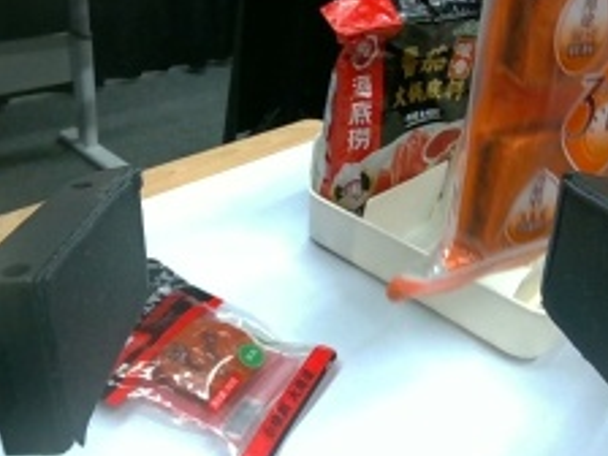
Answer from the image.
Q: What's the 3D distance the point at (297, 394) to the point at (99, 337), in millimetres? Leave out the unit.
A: 279
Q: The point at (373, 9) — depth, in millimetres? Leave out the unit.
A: 406
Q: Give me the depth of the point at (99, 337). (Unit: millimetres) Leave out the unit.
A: 87
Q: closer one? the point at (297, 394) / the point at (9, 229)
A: point at (297, 394)
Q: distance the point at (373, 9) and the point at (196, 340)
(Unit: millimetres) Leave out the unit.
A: 251
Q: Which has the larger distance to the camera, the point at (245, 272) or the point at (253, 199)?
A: point at (253, 199)
